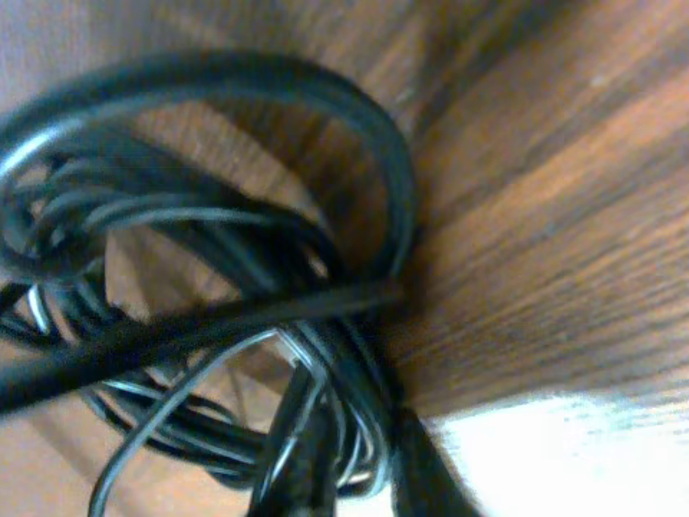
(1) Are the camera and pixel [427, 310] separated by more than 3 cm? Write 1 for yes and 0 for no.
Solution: 1
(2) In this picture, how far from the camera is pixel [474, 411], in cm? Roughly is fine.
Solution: That's 9 cm.
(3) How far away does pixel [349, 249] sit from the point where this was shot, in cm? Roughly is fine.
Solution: I'd say 8 cm.
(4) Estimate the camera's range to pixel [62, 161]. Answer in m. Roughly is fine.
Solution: Estimated at 0.09 m.
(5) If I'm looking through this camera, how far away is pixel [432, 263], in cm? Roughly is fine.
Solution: I'd say 7 cm.
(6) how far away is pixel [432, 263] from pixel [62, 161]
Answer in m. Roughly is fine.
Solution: approx 0.07 m
